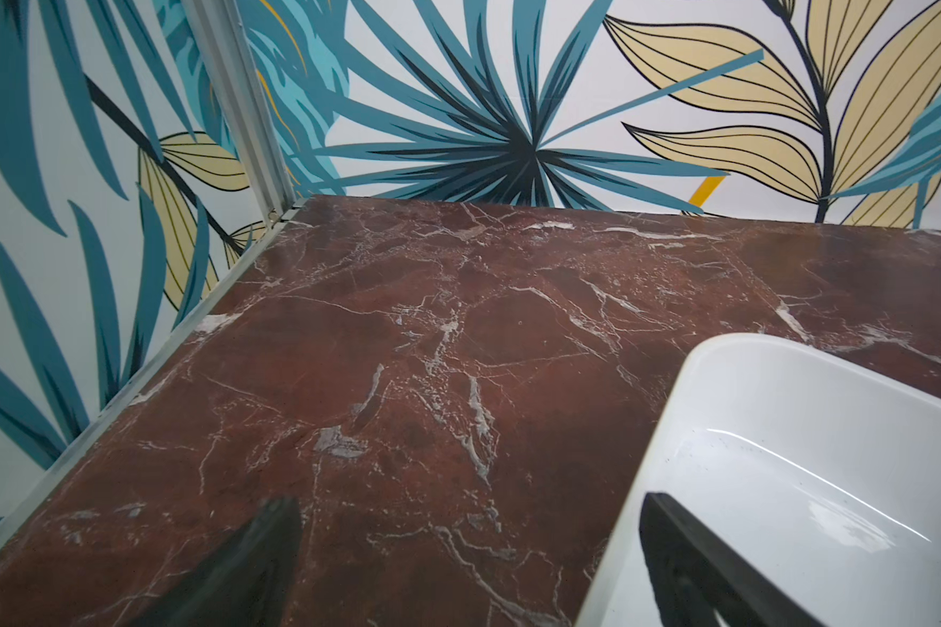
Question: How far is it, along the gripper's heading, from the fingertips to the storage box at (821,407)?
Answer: I'd say 7.8 centimeters.

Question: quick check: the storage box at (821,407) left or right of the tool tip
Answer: That's right.

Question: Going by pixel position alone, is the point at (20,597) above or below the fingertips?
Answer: The point at (20,597) appears below the fingertips in the shot.

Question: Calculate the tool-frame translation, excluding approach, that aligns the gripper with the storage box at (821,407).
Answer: Go 18.1 centimeters right and 3.8 centimeters down.

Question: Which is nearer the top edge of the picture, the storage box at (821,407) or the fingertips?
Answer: The storage box at (821,407) is closer to the top edge than the fingertips.

